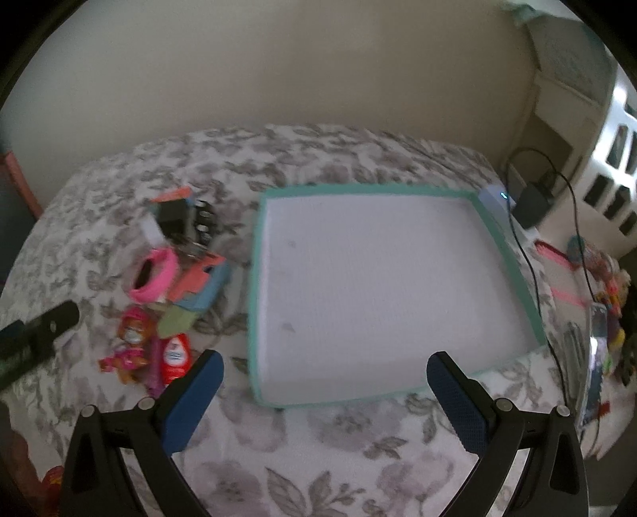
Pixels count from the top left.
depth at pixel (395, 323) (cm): 22.1
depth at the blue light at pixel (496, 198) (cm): 29.6
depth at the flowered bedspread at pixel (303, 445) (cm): 16.6
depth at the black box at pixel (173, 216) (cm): 25.4
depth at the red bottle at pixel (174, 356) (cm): 18.3
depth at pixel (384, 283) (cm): 24.3
